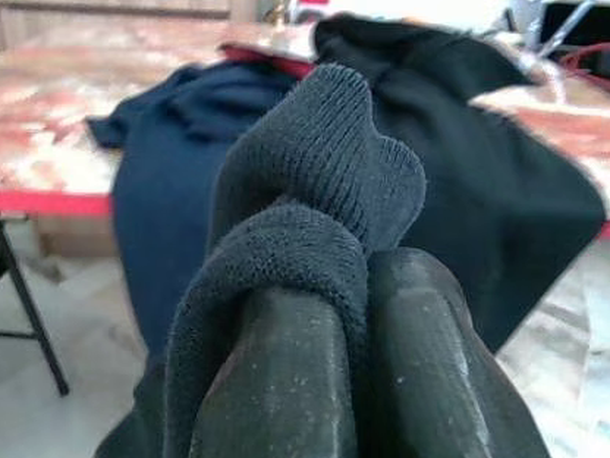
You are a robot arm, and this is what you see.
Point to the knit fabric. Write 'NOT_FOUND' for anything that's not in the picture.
(311, 190)

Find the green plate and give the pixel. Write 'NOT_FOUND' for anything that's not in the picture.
NOT_FOUND

